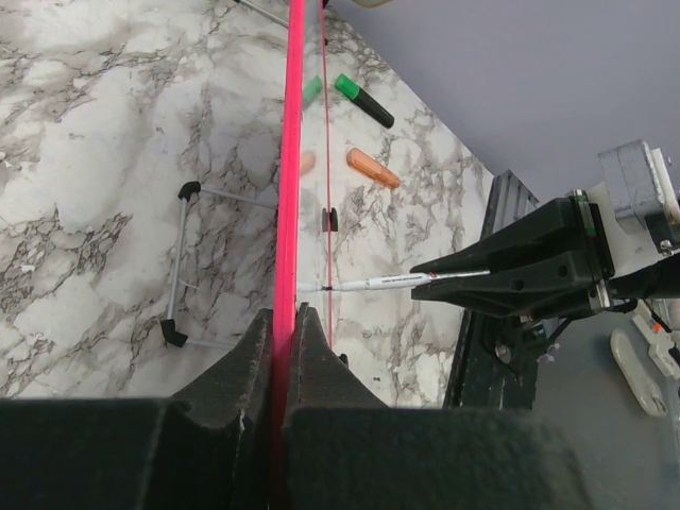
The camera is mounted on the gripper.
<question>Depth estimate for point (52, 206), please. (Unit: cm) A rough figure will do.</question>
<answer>About 34 cm.</answer>
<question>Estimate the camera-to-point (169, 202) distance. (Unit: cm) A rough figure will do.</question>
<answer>Estimated at 40 cm.</answer>
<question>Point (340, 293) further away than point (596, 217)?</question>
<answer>yes</answer>
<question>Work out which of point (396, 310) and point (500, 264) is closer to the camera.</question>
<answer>Closer: point (500, 264)</answer>
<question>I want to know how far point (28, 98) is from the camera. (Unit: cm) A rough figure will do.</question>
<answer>It's roughly 36 cm from the lens.</answer>
